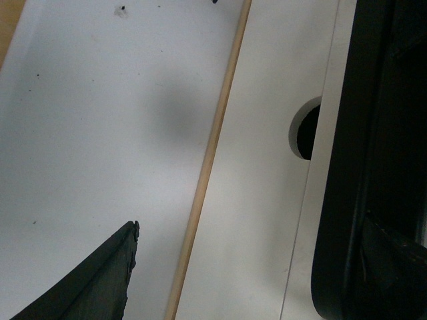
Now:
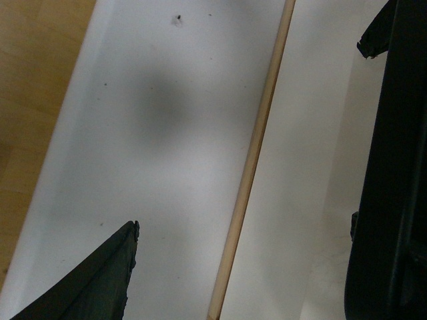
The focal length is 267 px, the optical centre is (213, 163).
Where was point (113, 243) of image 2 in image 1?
on the gripper
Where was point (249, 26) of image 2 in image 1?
[204, 18]
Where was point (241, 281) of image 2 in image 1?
[195, 283]
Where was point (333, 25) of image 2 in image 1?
[282, 11]
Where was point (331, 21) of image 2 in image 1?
[281, 8]
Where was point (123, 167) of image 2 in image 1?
[60, 162]
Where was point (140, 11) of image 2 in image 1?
[78, 0]
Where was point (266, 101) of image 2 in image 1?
[224, 95]
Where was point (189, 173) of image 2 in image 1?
[139, 170]
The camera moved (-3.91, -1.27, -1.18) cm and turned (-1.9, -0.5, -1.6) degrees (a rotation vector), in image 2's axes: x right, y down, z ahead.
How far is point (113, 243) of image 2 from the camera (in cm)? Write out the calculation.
Same point in image 1: it moves with the camera, so can't triangulate
Depth by eye ≈ 8.4 cm
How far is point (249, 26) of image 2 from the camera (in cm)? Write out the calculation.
Same point in image 1: (204, 18)
Lens distortion: small
Without the rotation = (204, 18) rotated by (1.9, 0.5, 1.6) degrees = (210, 6)
Disparity in x = 210 − 249 = -39 px
Pixels from centre = 210 − 213 = -3 px
Depth = (focal length × move right − pixels from centre × move ahead) ÷ disparity = (267 × (-3.91) − (-3) × (-1.18)) ÷ (-39) = (-1043.97 − 3.54) ÷ (-39) = -1047.51 ÷ (-39) = 26.9 cm
